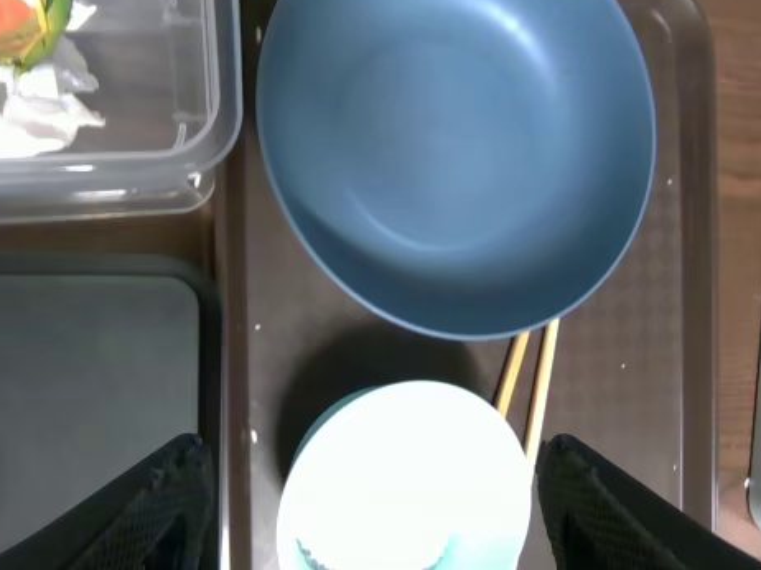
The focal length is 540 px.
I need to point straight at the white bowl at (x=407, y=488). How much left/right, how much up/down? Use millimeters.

19 mm to the right, 151 mm down

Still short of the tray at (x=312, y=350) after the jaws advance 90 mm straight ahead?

yes

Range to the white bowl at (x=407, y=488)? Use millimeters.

279 mm

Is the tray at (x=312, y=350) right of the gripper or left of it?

left

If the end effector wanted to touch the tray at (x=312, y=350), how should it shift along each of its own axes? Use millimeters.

30 mm to the left, 81 mm down, 156 mm forward

